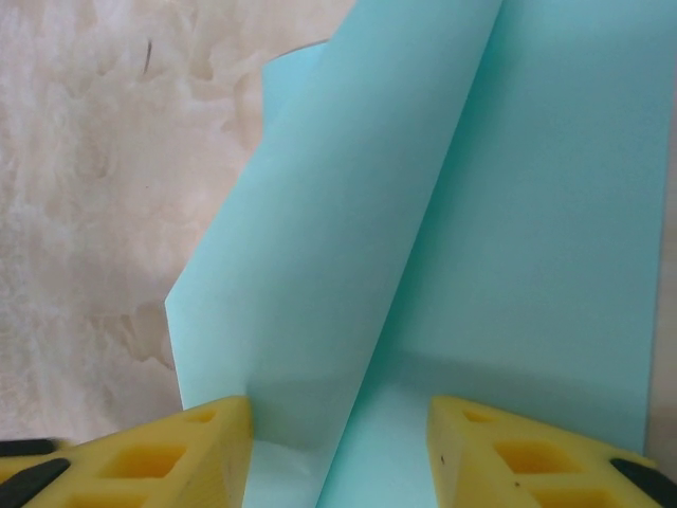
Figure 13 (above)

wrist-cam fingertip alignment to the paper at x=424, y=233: 0.019 meters right, then 0.037 meters up
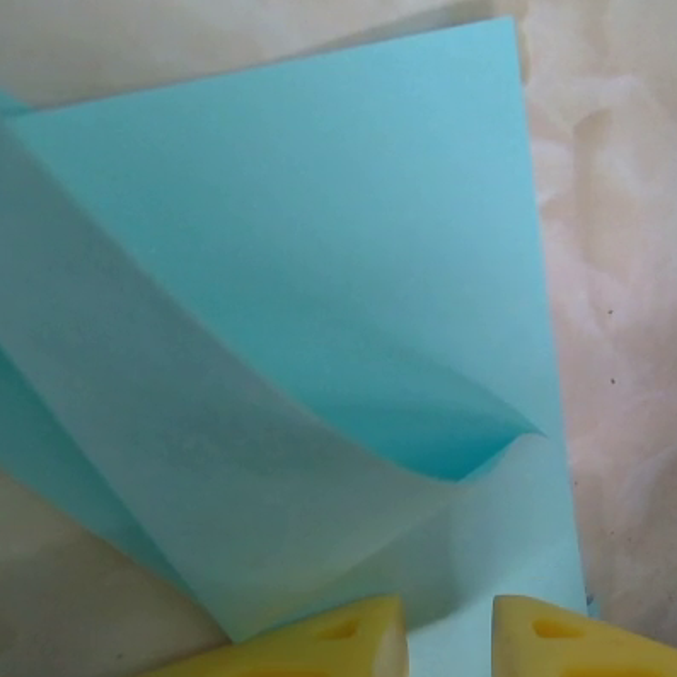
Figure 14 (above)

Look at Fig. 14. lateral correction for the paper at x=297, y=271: left
